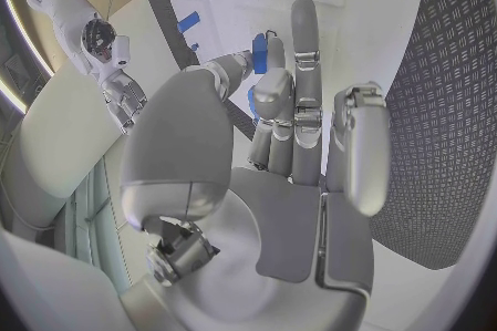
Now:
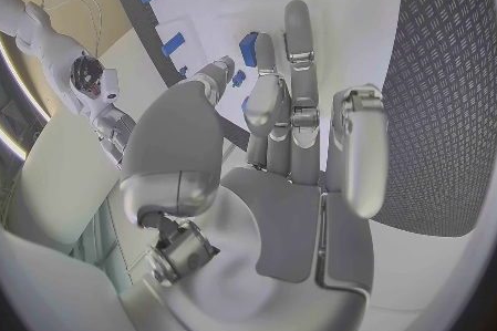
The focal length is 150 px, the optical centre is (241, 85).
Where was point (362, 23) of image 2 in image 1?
[372, 51]
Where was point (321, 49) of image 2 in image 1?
[330, 62]
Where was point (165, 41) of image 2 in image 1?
[180, 18]
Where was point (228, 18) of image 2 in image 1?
[247, 11]
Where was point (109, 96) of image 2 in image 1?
[119, 63]
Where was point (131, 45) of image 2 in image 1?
[141, 11]
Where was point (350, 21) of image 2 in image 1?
[361, 46]
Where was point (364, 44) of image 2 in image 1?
[370, 69]
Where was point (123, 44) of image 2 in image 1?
[133, 9]
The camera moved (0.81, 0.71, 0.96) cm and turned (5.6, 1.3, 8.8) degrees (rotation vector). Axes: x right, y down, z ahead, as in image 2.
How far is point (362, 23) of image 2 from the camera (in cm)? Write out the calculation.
Same point in image 1: (372, 51)
Lens distortion: too large to triangulate
Depth ≈ 7.4 cm
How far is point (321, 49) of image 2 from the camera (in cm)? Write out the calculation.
Same point in image 1: (330, 62)
Lens distortion: too large to triangulate
Depth ≈ 10.2 cm
